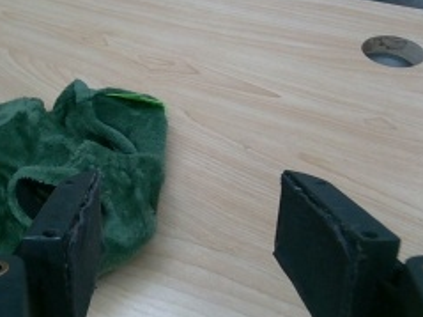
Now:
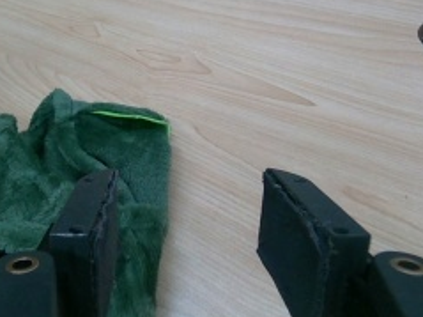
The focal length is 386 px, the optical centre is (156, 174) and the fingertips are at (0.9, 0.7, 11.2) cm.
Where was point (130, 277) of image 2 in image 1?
[138, 195]
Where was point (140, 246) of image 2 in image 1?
[146, 179]
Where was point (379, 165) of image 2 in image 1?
[327, 138]
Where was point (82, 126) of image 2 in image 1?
[98, 104]
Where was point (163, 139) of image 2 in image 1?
[162, 115]
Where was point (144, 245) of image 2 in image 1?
[148, 179]
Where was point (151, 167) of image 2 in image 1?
[152, 132]
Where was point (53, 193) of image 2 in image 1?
[78, 148]
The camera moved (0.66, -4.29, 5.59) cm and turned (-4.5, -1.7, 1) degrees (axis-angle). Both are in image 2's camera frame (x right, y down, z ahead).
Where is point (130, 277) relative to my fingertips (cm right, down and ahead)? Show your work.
Same point in image 1: (138, 195)
Lens distortion: small
Without the rotation = (138, 195) rotated by (4.5, 1.7, -1) degrees = (150, 165)
Shift in y = 165 − 277 = -112 px
Pixels from centre = 165 − 174 = -9 px
Depth = (focal length × move down − pixels from centre × move ahead) ÷ shift = (386 × (-4.29) − (-9) × 5.59) ÷ (-112) = (-1655.94 − (-50.31)) ÷ (-112) = -1605.63 ÷ (-112) = 14.3 cm
Right of the camera = (x − centre x) × depth ÷ focal length = (130 − 156) × 14.3 ÷ 386 = -1.0 cm
Down from the camera = (y − centre y) × depth ÷ focal length = (277 − 174) × 14.3 ÷ 386 = 3.8 cm
Offset = (right, down, depth) − fingertips = (-1.0, 3.8, 14.3) − (0.9, 0.7, 11.2) = (-1.9, 3.1, 3.1) cm
Would the fingertips close on that exact spot? no
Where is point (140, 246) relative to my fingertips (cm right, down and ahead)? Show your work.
Same point in image 1: (146, 179)
Lens distortion: small
Without the rotation = (146, 179) rotated by (4.5, 1.7, -1) degrees = (157, 149)
Shift in y = 149 − 246 = -97 px
Pixels from centre = 149 − 174 = -25 px
Depth = (focal length × move down − pixels from centre × move ahead) ÷ shift = (386 × (-4.29) − (-25) × 5.59) ÷ (-97) = (-1655.94 − (-139.75)) ÷ (-97) = -1516.19 ÷ (-97) = 15.6 cm
Right of the camera = (x − centre x) × depth ÷ focal length = (140 − 156) × 15.6 ÷ 386 = -0.6 cm
Down from the camera = (y − centre y) × depth ÷ focal length = (246 − 174) × 15.6 ÷ 386 = 2.9 cm
Offset = (right, down, depth) − fingertips = (-0.6, 2.9, 15.6) − (0.9, 0.7, 11.2) = (-1.5, 2.2, 4.4) cm
Would the fingertips close on that exact spot? no
